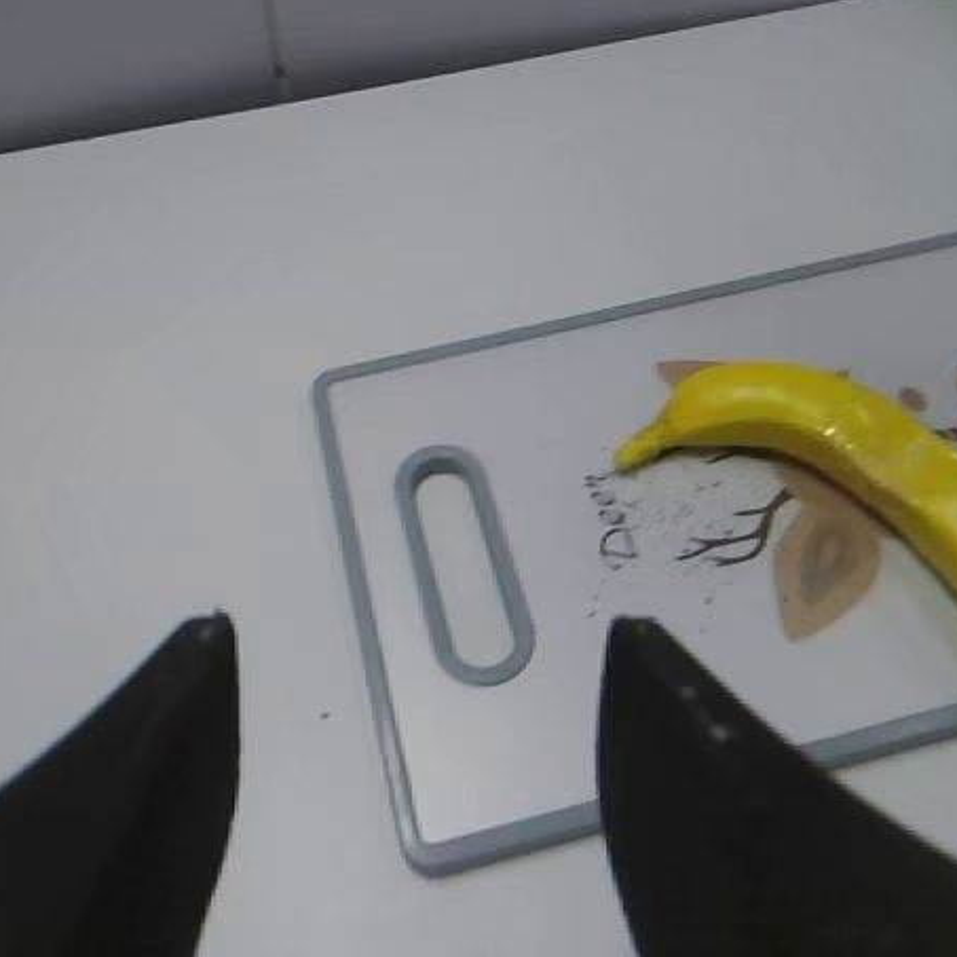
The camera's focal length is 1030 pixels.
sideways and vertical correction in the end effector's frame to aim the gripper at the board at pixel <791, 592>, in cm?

right by 14.5 and down by 12.8

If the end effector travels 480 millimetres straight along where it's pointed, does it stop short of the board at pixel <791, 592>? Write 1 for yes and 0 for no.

0

